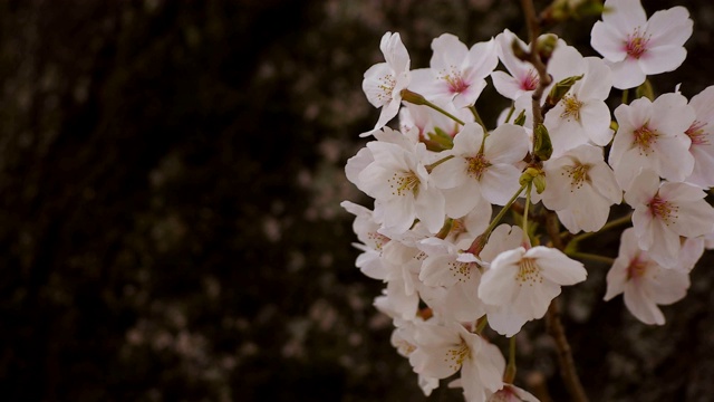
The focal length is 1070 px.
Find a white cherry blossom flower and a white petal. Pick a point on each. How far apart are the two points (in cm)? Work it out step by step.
White cherry blossom flower: pixel (488, 255), depth ~ 34.5 cm
White petal: pixel (557, 266), depth ~ 32.6 cm
Gap across the image ~ 1.9 cm
Depth gap = 34.5 - 32.6 = 1.9 cm
Distance = sqrt(gap across the image**2 + depth gap**2) = sqrt(1.9**2 + 1.9**2) = 2.7 cm
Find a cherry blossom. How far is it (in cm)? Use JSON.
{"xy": [529, 279], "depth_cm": 33.2}
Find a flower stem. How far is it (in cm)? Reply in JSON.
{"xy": [493, 225], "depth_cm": 34.6}
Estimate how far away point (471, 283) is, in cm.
34.3
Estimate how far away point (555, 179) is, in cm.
33.7
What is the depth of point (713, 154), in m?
0.347
